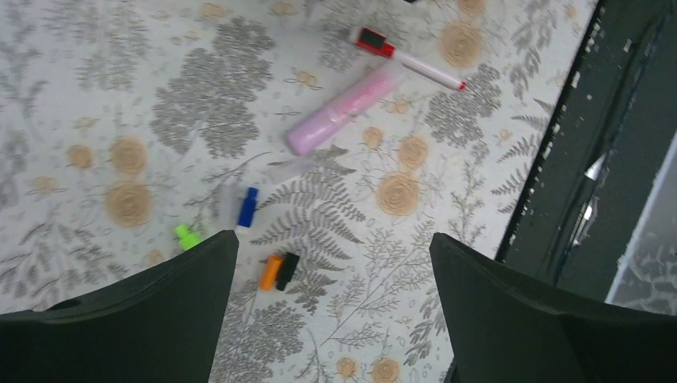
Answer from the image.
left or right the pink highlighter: right
